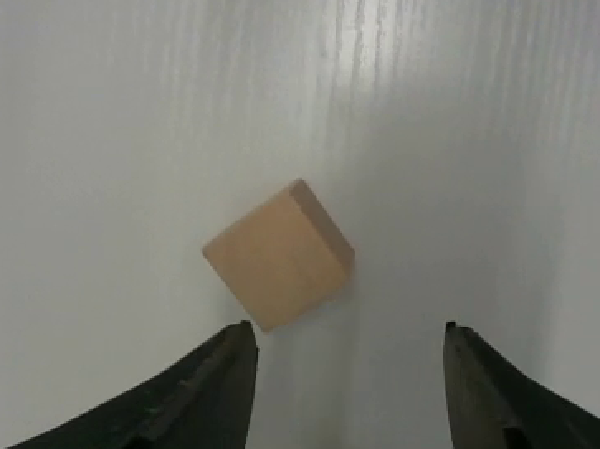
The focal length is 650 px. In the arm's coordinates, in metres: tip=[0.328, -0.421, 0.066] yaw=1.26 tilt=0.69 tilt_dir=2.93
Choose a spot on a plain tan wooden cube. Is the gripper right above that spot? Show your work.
Plain tan wooden cube: pixel (286, 258)
Where the gripper would land: (367, 285)
Offset right in the picture: about -0.018 m
Offset up in the picture: about 0.014 m
Picture right, in the arm's axes = (cos(yaw), sin(yaw)) = (cos(1.26), sin(1.26)) = (0.306, 0.952)
Picture up, in the arm's axes = (-sin(yaw), cos(yaw)) = (-0.952, 0.306)
Move = offset right * picture right + offset up * picture up = -0.018 * (0.306, 0.952) + 0.014 * (-0.952, 0.306) = (-0.019, -0.013) m
New position = tip + move = (0.328, -0.421) + (-0.019, -0.013) = (0.309, -0.434) m
Distance to move = sqrt((-0.019)^2 + (-0.013)^2) = 0.023 m
Lined up (within 0.02 m)? 0.023 >= 0.02, so no
